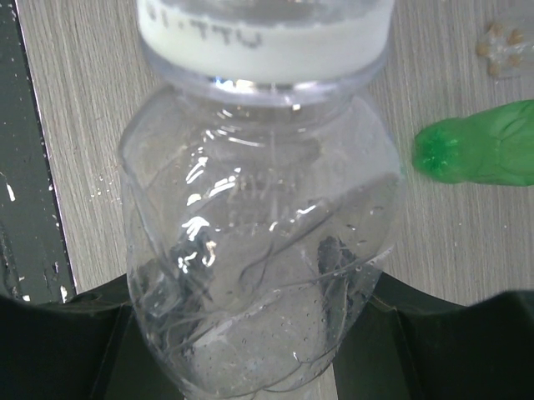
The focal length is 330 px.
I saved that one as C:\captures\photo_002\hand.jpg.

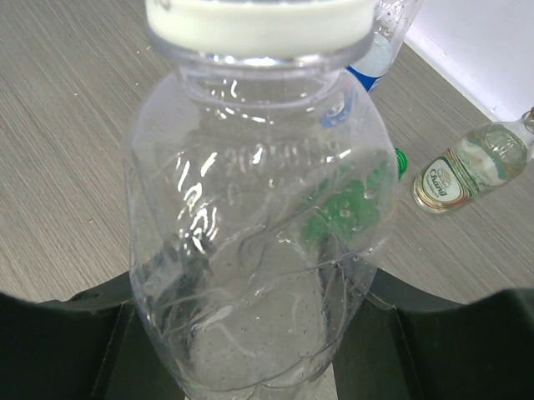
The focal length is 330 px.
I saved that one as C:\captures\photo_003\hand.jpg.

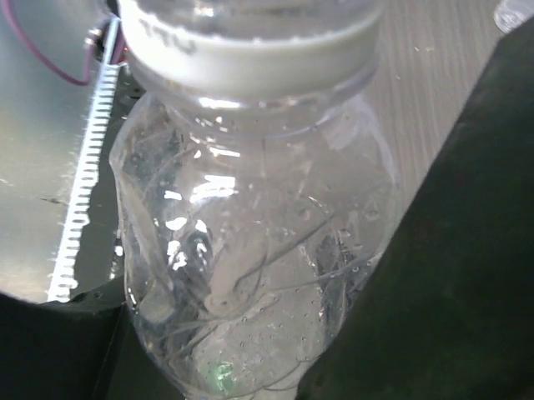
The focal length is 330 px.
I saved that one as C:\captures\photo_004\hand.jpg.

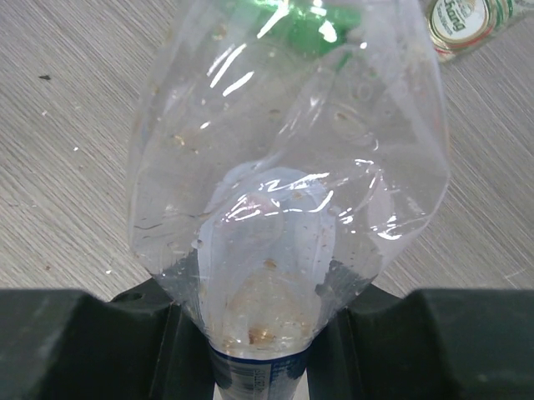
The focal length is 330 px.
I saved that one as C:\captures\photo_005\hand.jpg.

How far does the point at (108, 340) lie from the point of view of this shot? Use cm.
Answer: 4.6 centimetres
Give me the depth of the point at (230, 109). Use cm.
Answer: 28.4 centimetres
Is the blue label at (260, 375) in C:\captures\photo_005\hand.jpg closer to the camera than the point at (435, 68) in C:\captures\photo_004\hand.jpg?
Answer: Yes
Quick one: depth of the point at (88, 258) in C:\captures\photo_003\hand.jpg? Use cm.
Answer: 32.3 centimetres
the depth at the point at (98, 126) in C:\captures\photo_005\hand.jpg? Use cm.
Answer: 24.7 centimetres
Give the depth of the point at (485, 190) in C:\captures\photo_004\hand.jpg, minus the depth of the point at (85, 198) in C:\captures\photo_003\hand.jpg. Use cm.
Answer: -30.6 centimetres
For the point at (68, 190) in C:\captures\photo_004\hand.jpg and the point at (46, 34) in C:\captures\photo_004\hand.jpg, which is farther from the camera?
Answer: The point at (46, 34) in C:\captures\photo_004\hand.jpg
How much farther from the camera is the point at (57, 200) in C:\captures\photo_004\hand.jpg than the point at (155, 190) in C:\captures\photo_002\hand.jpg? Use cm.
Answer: 11.5 centimetres
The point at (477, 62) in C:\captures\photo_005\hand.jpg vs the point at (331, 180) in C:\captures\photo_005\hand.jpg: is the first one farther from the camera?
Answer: Yes
